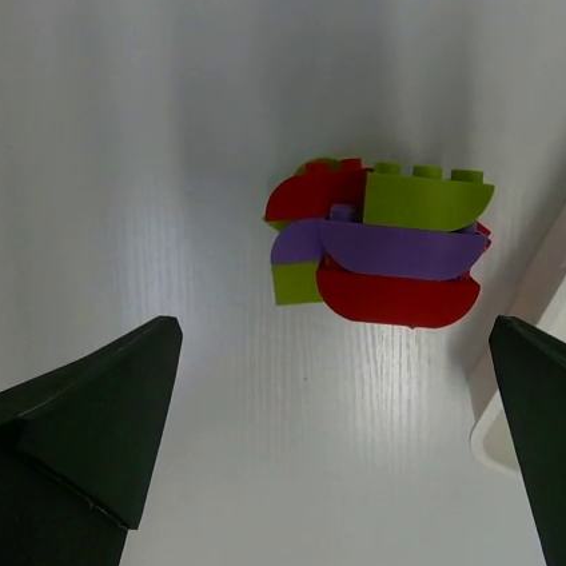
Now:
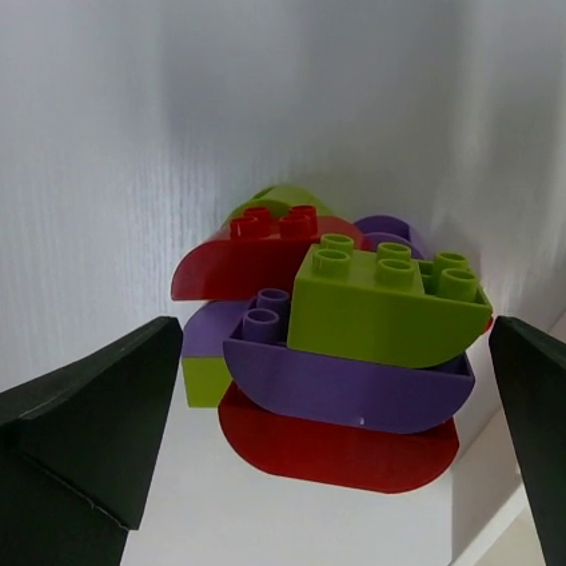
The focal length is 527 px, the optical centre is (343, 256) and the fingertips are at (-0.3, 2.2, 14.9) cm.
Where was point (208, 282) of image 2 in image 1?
[293, 204]
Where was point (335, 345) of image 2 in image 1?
[394, 218]
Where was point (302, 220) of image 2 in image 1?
[355, 160]
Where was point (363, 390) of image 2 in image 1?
[415, 249]
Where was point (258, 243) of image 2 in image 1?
[326, 174]
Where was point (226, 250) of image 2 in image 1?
[304, 180]
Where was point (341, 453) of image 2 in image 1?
[401, 299]
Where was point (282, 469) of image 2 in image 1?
[361, 315]
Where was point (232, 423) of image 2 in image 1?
[327, 285]
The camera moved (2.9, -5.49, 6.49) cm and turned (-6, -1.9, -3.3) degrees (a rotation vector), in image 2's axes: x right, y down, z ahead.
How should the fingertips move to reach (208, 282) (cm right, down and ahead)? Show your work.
Match in image 1: (293, 204)
Lens distortion: small
Corrected for the turn = (293, 204) rotated by (6, 1.9, 3.3) degrees = (315, 145)
Shift in y = 145 − 282 = -137 px
Pixels from centre = 145 − 256 = -111 px
Depth = (focal length × move down − pixels from centre × move ahead) ÷ shift = (527 × (-5.49) − (-111) × 6.49) ÷ (-137) = (-2893.23 − (-720.39)) ÷ (-137) = -2172.84 ÷ (-137) = 15.9 cm
Right of the camera = (x − centre x) × depth ÷ focal length = (208 − 343) × 15.9 ÷ 527 = -4.1 cm
Down from the camera = (y − centre y) × depth ÷ focal length = (282 − 256) × 15.9 ÷ 527 = 0.8 cm
From the fingertips = (right, down, depth) − fingertips = (-4.1, 0.8, 15.9) − (-0.3, 2.2, 14.9) = (-3.8, -1.4, 1.0) cm
If I closed now, would that point be between the fingertips? no
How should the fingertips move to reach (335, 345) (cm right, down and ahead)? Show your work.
Match in image 1: (394, 218)
Lens distortion: small
Corrected for the turn = (394, 218) rotated by (6, 1.9, 3.3) degrees = (416, 165)
Shift in y = 165 − 345 = -180 px
Pixels from centre = 165 − 256 = -91 px
Depth = (focal length × move down − pixels from centre × move ahead) ÷ shift = (527 × (-5.49) − (-91) × 6.49) ÷ (-180) = (-2893.23 − (-590.59)) ÷ (-180) = -2302.64 ÷ (-180) = 12.8 cm
Right of the camera = (x − centre x) × depth ÷ focal length = (335 − 343) × 12.8 ÷ 527 = -0.2 cm
Down from the camera = (y − centre y) × depth ÷ focal length = (345 − 256) × 12.8 ÷ 527 = 2.2 cm
From the fingertips = (right, down, depth) − fingertips = (-0.2, 2.2, 12.8) − (-0.3, 2.2, 14.9) = (0.1, 0.0, -2.1) cm
If I closed now, would that point be between the fingertips? maybe
